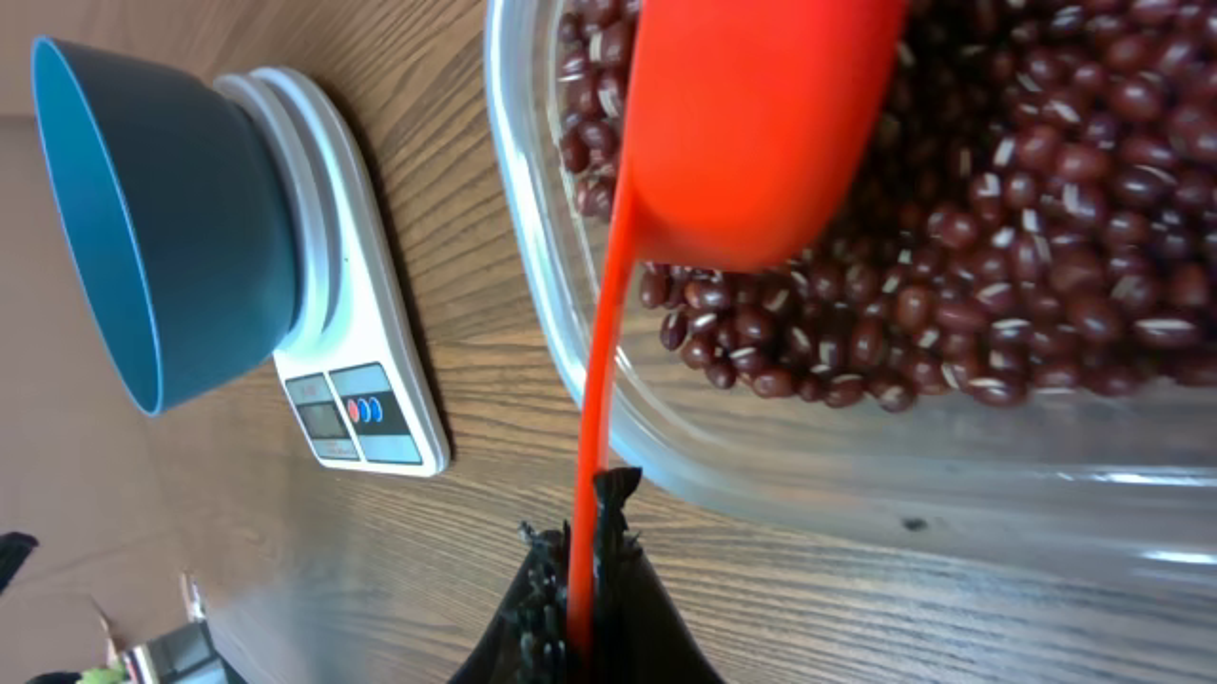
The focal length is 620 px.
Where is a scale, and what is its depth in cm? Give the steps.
Location: (348, 363)
Edge pixels: (261, 68), (382, 472)
Size in the image = √((382 - 261)² + (472 - 68)²) = 422 px
Actual size ≈ 21.2 cm
Distance from the camera = focal length · actual size / size in the image = 620 · 21.2 / 422 = 31.1 cm
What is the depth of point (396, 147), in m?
0.280
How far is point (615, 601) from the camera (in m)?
0.071
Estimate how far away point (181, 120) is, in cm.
24.0
